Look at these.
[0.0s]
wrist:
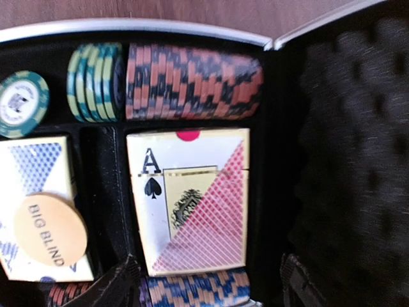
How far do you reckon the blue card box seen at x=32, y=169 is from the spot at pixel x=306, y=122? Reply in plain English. Straight-line distance, the blue card box seen at x=32, y=169 to the spot at pixel x=306, y=122: 15.7cm.
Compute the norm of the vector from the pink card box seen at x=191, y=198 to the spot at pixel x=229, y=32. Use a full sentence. Going straight from the pink card box seen at x=191, y=198 to the spot at pixel x=229, y=32 covers 9.8cm.
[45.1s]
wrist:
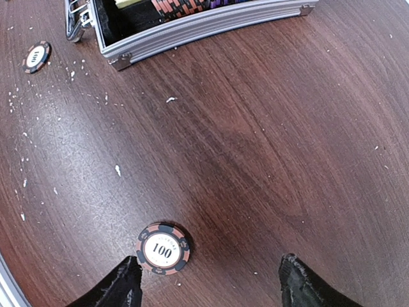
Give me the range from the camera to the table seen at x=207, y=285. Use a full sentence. The distance between the camera and the table seen at x=207, y=285 comes out to 14.7cm.
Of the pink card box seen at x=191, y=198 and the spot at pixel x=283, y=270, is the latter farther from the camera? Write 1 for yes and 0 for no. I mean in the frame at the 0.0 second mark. 0
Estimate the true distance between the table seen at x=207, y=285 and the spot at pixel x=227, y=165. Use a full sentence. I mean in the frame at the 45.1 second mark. distance from the table seen at x=207, y=285 to the spot at pixel x=227, y=165 is roughly 9.5cm
